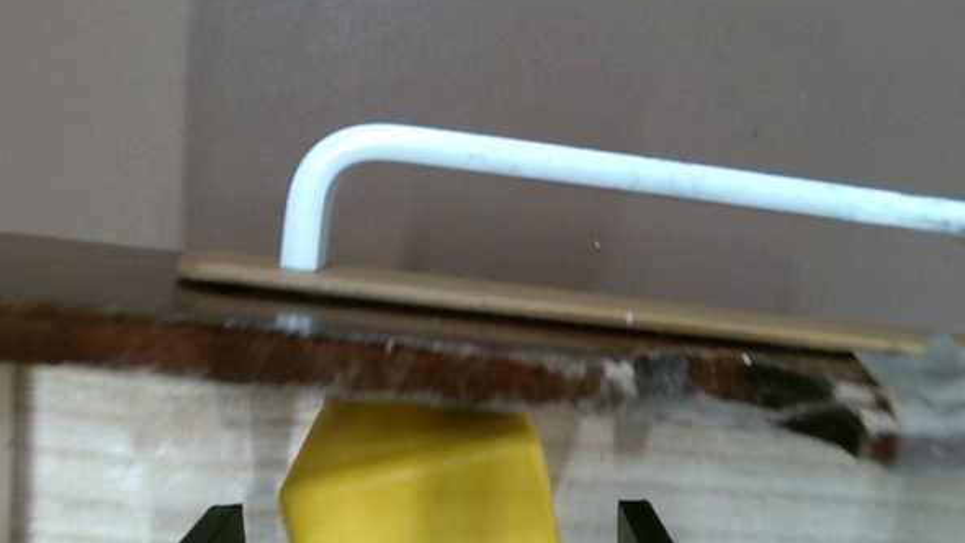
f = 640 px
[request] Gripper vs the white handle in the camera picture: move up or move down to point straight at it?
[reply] up
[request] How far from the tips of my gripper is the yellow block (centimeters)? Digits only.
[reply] 5.4
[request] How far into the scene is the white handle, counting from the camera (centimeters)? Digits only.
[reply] 12.2
